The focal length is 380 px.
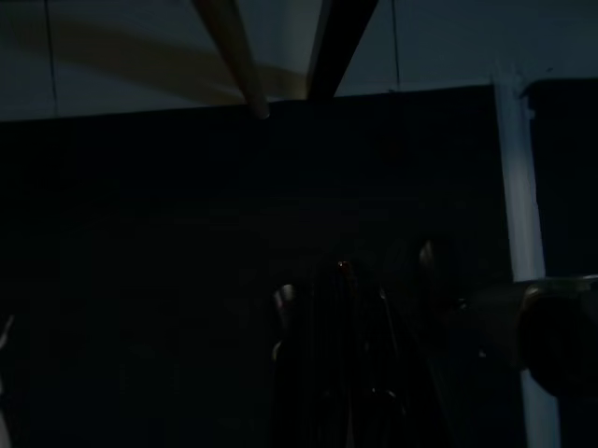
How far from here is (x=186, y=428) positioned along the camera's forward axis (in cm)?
65.0

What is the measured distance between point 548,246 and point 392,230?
11.58 inches

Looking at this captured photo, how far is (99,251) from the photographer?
2.064 feet

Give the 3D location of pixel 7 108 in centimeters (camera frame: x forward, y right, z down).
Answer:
(61.8, -48.1, -18.7)

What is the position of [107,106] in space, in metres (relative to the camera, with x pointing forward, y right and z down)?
(0.628, -0.323, -0.193)

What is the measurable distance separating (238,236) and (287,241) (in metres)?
0.082

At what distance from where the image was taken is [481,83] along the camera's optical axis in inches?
26.34

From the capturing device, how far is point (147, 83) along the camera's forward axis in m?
0.632

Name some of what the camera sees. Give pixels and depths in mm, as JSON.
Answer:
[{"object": "pale table leg", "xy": [233, 56], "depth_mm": 454}]

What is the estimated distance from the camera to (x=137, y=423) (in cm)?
64.4

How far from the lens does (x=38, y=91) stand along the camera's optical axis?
622 millimetres

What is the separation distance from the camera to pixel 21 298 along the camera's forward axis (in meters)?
0.624

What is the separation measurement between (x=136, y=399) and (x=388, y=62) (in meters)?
0.721

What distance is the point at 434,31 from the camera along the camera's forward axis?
2.187 feet

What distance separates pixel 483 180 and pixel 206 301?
1.730ft
